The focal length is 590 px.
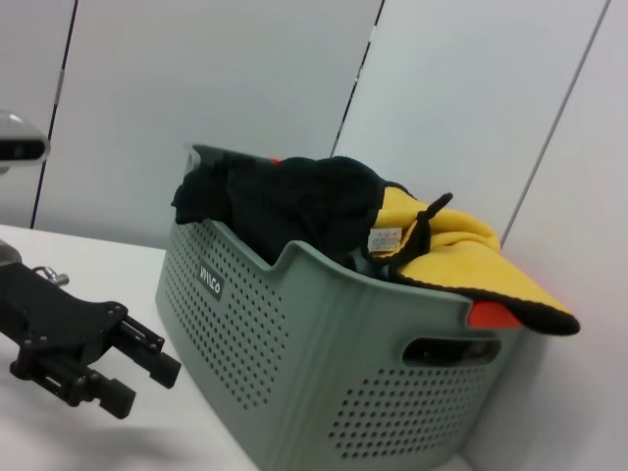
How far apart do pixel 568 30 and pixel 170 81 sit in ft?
1.659

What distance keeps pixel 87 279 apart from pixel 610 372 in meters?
0.566

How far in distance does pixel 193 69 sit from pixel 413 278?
505 millimetres

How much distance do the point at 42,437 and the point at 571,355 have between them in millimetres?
442

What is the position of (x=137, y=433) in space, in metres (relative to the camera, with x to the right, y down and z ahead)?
(-0.149, 0.159, 0.487)

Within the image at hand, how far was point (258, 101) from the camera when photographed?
0.882 m

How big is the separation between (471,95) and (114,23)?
1.509ft

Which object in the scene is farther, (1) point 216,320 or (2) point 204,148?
(2) point 204,148

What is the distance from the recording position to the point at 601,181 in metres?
0.560

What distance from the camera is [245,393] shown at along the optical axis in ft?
1.649

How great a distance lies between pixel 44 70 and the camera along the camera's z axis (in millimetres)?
759

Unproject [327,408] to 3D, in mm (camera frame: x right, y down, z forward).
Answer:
(5, 131, 455)

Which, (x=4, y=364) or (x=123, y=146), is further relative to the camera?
(x=123, y=146)

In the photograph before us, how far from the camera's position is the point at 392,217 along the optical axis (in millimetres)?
523

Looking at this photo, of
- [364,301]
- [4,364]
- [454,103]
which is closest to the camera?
[364,301]

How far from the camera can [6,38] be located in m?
0.730

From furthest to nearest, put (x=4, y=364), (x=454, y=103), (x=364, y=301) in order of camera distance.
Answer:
(x=454, y=103), (x=4, y=364), (x=364, y=301)

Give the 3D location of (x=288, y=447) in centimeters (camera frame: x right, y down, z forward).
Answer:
(-2.5, 16.4, 46.6)

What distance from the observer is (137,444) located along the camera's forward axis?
1.556 ft

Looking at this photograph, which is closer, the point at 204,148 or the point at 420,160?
the point at 204,148

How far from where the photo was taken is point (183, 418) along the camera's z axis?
527mm

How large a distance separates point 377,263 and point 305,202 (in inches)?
4.48

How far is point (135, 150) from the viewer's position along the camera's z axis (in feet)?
2.763
